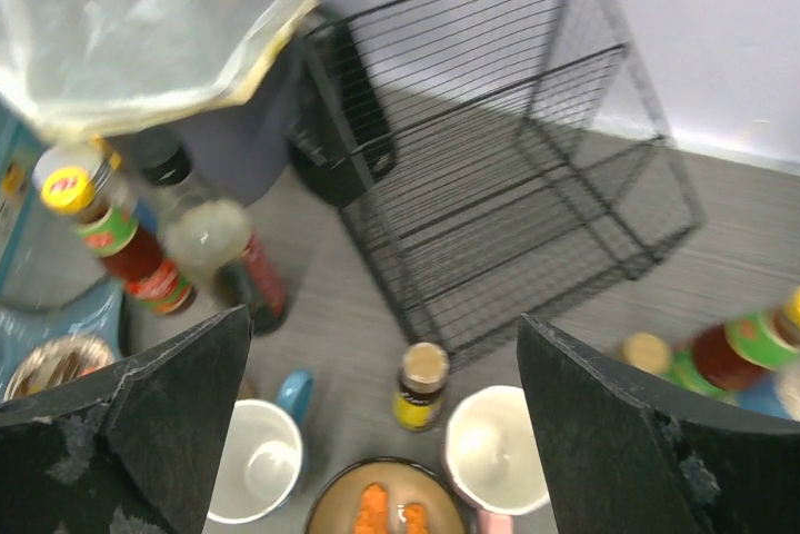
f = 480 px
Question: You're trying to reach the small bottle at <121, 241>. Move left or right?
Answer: Left

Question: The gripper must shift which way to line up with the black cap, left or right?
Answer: Left

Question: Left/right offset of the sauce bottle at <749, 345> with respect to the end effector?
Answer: 0.254 m to the right

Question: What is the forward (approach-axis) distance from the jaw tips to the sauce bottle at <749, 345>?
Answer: 0.089 m

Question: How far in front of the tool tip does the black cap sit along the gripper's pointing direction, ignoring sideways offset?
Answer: 0.144 m

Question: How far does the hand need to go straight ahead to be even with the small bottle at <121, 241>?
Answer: 0.179 m

